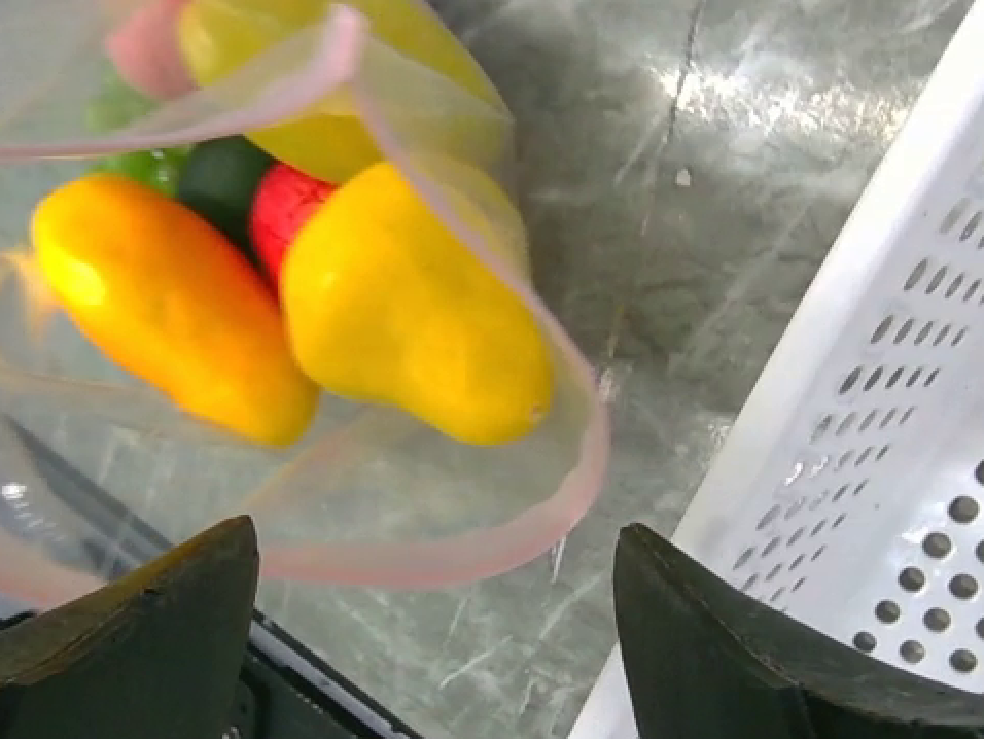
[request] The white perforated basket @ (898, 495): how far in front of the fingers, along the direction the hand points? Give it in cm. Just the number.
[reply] 4.8
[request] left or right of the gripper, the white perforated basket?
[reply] right
